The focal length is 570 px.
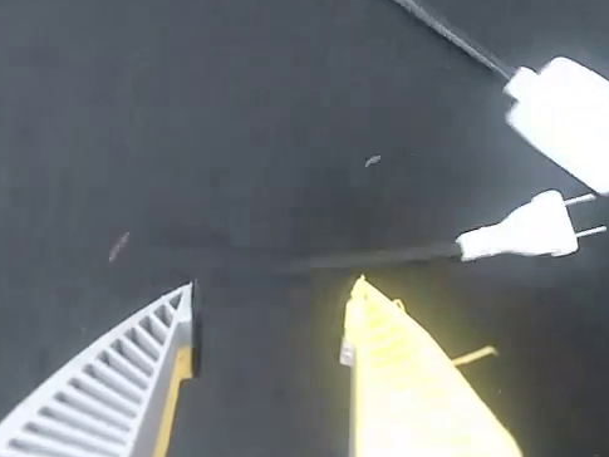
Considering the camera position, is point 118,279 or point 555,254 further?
point 555,254

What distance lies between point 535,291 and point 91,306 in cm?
16.4

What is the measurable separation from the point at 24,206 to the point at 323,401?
5.09 inches

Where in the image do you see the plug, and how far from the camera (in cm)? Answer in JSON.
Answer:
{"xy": [529, 230], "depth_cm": 21.8}

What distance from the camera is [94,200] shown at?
0.676 feet

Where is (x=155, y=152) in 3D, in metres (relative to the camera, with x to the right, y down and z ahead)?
(-0.057, -0.029, 0.212)

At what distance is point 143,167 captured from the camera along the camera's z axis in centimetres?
21.1

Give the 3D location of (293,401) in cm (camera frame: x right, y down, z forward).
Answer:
(-0.4, 6.1, 20.4)

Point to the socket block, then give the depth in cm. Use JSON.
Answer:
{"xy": [585, 124], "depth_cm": 22.2}

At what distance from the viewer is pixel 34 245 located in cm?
20.1

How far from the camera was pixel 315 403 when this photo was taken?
0.673ft

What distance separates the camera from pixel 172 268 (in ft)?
0.68

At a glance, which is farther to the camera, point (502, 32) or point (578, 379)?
point (502, 32)

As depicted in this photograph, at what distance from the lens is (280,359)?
0.21m

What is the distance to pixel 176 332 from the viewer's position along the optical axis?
110 millimetres

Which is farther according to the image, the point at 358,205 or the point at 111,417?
the point at 358,205

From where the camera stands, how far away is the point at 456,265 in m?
0.22

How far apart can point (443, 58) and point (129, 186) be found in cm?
13.4
